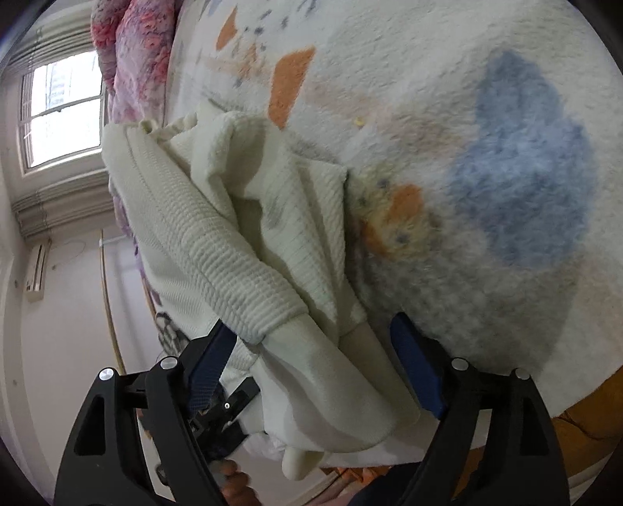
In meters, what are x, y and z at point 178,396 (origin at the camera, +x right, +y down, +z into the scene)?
(-0.041, 0.044, 0.055)

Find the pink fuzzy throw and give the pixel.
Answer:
[132,51]

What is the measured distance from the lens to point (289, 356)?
0.083 metres

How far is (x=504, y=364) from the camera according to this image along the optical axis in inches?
2.43

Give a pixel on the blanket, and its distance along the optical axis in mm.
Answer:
(467, 116), 53 mm

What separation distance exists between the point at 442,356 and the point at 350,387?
3.7 centimetres

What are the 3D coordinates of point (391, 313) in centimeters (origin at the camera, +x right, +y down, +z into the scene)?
(3.6, 2.8, 10.4)

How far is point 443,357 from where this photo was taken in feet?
0.239

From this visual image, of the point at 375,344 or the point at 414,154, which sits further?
the point at 375,344

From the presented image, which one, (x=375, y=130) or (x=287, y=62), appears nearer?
(x=375, y=130)

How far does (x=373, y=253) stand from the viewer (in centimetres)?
10.2

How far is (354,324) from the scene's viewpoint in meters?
0.107

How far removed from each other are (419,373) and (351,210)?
0.073 m

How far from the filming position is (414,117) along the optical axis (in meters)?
0.066

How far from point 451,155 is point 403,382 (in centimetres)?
10.5

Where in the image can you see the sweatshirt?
(194, 233)

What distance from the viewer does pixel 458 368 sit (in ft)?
0.212

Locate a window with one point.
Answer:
(62, 113)

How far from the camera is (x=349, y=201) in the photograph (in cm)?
10.2

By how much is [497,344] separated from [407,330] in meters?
0.038

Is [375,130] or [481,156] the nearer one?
[481,156]
